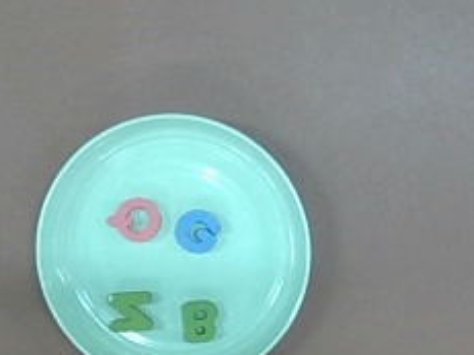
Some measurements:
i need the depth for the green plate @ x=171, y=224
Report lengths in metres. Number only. 0.589
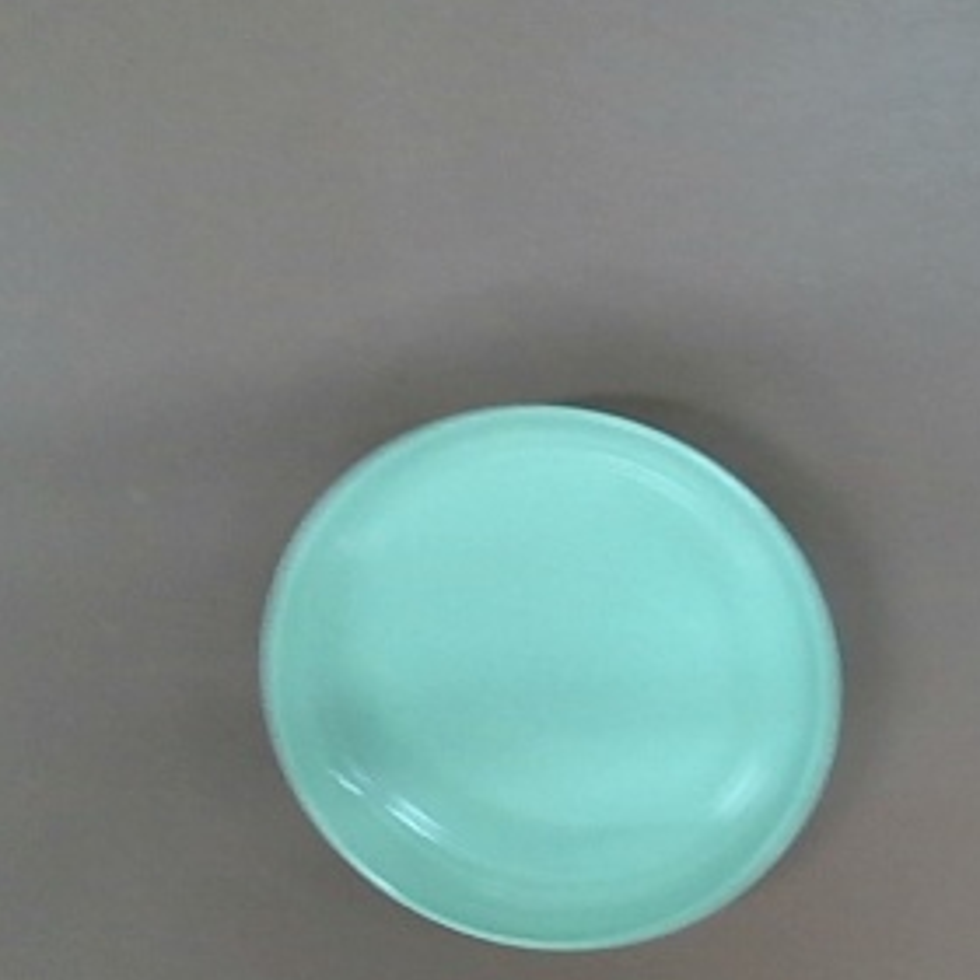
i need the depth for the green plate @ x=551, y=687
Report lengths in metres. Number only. 0.491
